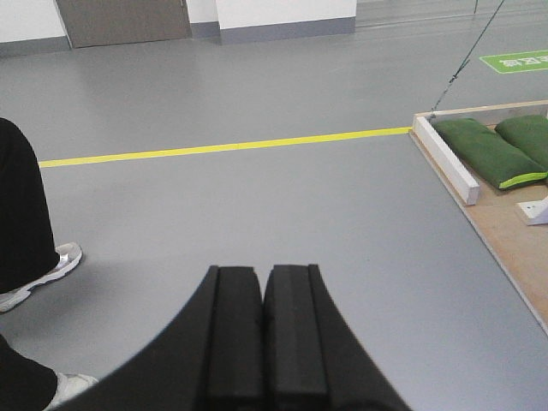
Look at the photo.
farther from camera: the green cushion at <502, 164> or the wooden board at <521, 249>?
I think the green cushion.
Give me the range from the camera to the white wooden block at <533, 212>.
It's roughly 131.1 centimeters from the lens.
